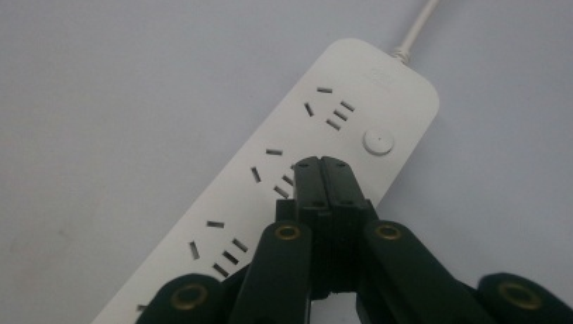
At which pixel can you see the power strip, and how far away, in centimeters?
[285,185], 14.0 centimeters

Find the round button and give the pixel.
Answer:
[378, 141]

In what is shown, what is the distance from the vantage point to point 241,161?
143 mm

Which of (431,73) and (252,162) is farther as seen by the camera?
(431,73)

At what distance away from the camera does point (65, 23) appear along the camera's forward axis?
0.201m

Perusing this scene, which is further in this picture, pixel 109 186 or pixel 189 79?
pixel 189 79

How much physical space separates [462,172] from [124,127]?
0.658 ft

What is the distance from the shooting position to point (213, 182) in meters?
0.140

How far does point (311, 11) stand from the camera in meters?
0.211

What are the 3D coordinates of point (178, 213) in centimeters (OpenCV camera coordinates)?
(-5.9, 2.8, 16.5)

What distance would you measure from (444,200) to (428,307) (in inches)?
5.52

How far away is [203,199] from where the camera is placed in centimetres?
13.7

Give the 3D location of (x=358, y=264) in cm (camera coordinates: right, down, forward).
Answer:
(1.8, 2.5, 7.5)

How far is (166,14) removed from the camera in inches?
8.13

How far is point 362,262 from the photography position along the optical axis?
2.83 inches

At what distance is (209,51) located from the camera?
0.651 ft

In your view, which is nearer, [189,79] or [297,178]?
[297,178]

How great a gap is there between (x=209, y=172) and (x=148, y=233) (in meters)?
0.045
